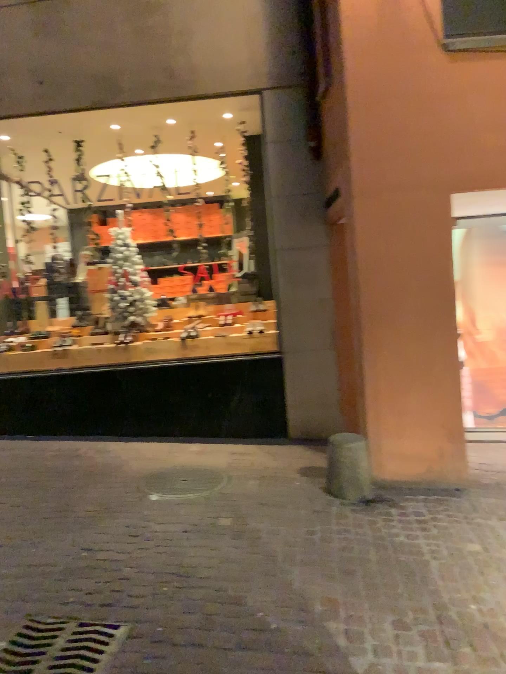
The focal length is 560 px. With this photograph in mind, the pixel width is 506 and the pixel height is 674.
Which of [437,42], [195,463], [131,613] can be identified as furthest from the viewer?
[195,463]

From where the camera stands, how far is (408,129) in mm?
4098

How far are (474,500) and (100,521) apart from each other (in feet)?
8.34

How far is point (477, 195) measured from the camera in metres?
4.10

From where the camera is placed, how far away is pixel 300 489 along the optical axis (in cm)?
412

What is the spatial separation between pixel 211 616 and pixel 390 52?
3.84m

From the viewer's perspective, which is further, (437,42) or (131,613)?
(437,42)

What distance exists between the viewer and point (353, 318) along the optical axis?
4250 mm

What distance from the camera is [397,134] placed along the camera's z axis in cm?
410

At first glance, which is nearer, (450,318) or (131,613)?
(131,613)

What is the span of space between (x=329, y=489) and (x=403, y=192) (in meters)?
2.26

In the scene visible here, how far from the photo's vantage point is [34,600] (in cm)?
267

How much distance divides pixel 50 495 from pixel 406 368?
108 inches

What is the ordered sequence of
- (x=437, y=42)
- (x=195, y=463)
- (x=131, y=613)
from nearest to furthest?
(x=131, y=613), (x=437, y=42), (x=195, y=463)

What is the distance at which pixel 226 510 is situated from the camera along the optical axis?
12.2 feet

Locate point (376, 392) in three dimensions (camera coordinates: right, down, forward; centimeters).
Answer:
(95, 47, 423)

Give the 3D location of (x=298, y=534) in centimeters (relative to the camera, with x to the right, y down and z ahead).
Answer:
(28, 123, 336)

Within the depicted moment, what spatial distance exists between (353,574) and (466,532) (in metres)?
0.93

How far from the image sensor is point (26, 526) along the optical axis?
3.44 meters

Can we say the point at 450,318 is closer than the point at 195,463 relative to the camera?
Yes

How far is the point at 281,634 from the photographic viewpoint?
240 cm

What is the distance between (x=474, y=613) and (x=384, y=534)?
2.75 feet

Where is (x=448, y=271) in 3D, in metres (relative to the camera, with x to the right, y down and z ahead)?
(1.45, -0.43, 4.14)
